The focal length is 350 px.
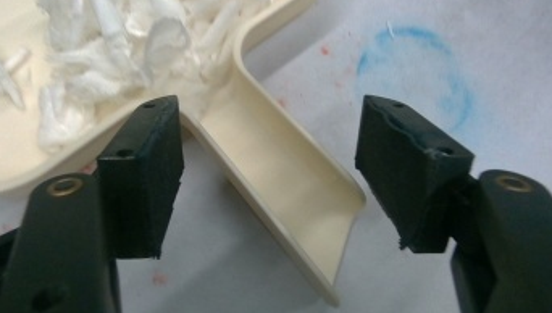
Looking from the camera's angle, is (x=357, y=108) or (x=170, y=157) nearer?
(x=170, y=157)

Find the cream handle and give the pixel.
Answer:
(284,194)

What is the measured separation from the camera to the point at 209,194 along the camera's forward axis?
12.0 centimetres

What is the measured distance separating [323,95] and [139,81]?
67 mm

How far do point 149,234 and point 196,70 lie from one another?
70mm

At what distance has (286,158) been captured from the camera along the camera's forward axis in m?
0.125

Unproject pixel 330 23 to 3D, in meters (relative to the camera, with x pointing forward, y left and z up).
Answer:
(0.143, -0.022, 0.055)

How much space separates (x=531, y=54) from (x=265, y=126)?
113 millimetres

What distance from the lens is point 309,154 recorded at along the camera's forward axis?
124 millimetres

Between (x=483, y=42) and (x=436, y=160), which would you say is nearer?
(x=436, y=160)

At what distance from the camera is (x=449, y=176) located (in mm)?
73

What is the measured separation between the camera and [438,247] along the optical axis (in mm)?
80

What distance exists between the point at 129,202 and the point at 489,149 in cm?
12.6

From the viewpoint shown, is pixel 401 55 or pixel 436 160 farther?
pixel 401 55

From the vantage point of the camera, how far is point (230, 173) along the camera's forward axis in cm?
11.9

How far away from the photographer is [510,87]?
0.464 feet

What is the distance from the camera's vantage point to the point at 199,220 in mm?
117

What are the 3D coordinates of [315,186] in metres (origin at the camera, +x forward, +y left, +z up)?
(0.124, -0.013, -0.010)
